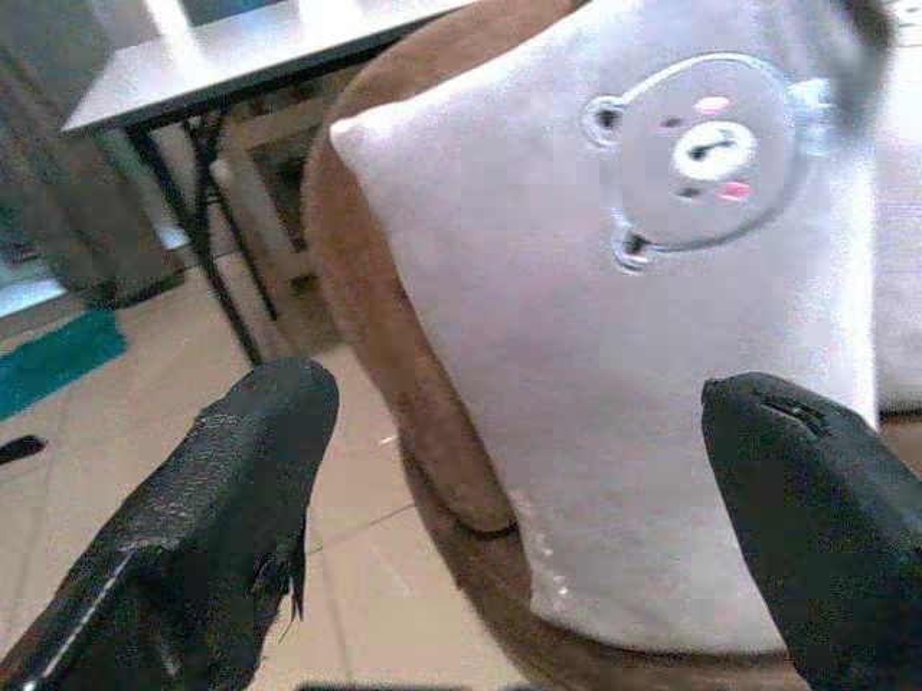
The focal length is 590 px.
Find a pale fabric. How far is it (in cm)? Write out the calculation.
Pixel: (581, 360)
Edge pixels: (473, 416), (871, 246)
Span in pixels = √((871 - 473)² + (416 - 246)²) = 433 px
Physical span ≈ 23.1 cm
Distance = focal length · physical span / span in pixels = 590 · 23.1 / 433 = 31.5 cm
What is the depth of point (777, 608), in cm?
8.1
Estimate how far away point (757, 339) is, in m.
0.280
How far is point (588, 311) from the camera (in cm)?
29.4
